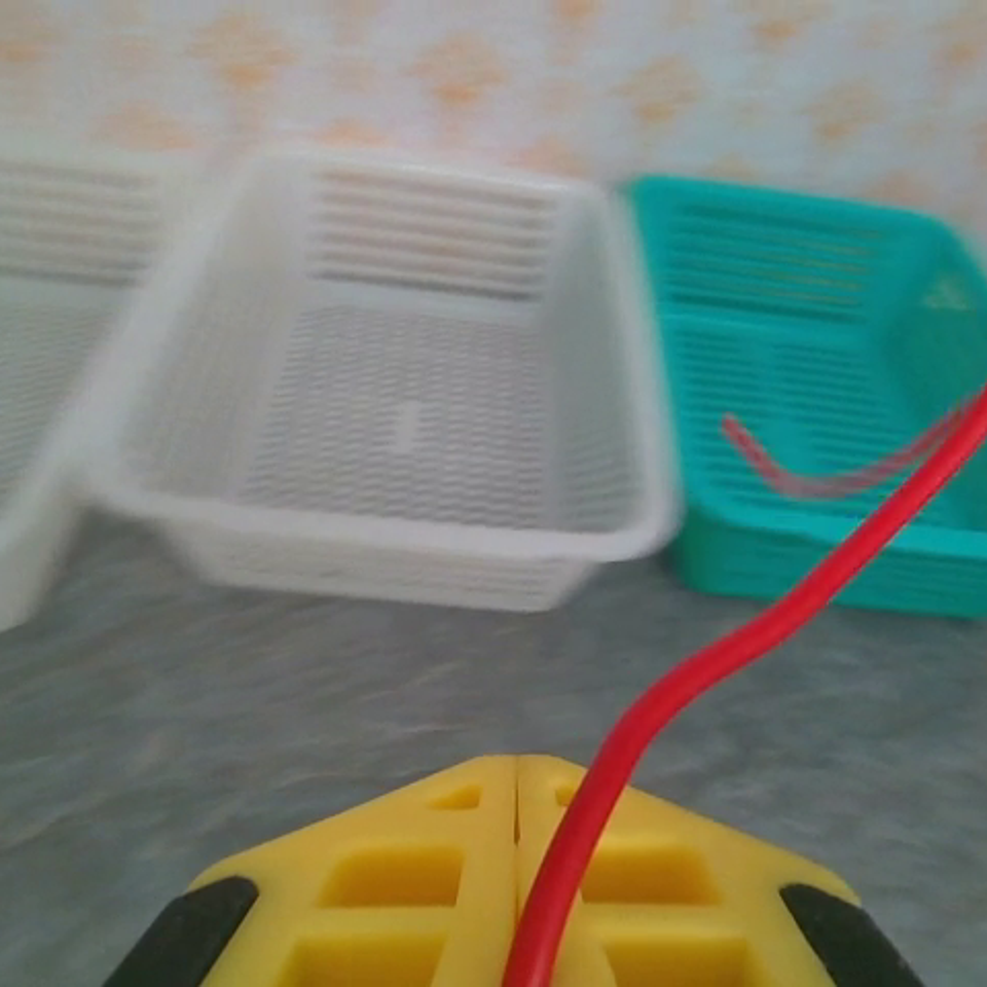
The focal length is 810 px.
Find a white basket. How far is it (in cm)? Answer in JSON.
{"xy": [389, 360], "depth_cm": 56.6}
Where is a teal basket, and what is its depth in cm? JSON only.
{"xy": [825, 319], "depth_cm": 66.1}
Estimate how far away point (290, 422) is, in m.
0.513
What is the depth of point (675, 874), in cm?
7.2
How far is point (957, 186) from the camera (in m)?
0.650
